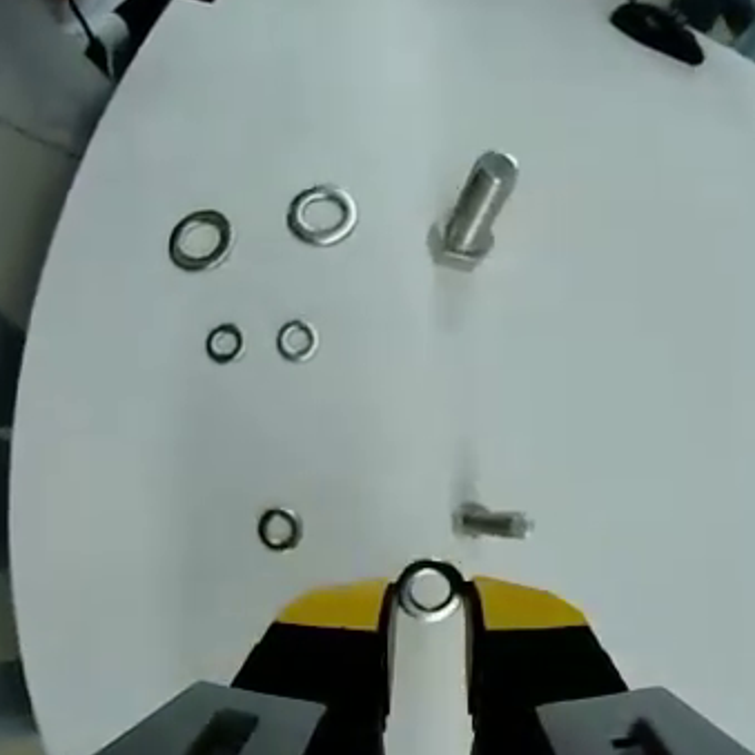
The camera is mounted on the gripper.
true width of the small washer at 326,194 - 35 mm
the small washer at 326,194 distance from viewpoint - 236 mm
